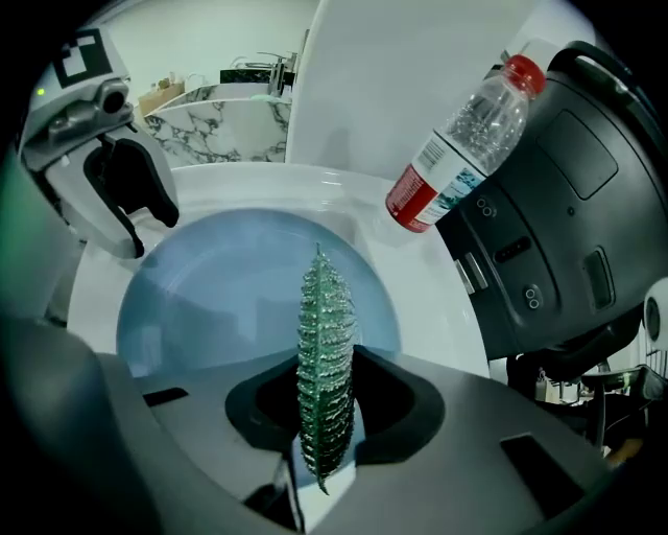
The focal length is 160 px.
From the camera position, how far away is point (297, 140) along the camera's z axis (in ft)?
0.63

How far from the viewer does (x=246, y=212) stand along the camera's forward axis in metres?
0.14

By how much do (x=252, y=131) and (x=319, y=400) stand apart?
1.972 feet

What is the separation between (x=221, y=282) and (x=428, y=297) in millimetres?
226

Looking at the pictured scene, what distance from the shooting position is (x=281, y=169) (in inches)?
7.16

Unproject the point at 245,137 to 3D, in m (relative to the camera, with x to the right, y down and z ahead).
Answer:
(-0.274, -0.395, 0.357)

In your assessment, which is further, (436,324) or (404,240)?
(404,240)

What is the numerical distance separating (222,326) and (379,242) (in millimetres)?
193

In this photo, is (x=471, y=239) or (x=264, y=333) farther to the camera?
(x=471, y=239)

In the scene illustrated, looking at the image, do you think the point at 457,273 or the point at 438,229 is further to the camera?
the point at 438,229

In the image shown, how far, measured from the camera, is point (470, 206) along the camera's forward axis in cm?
31.0

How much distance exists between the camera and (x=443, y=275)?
0.602ft

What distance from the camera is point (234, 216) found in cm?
13.9

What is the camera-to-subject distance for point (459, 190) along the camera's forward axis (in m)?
0.11

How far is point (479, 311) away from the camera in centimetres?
32.3

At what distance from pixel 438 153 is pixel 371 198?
4.88 inches

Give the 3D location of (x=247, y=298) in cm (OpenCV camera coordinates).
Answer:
(-8.4, 2.9, 13.8)

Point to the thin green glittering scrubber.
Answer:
(325, 334)
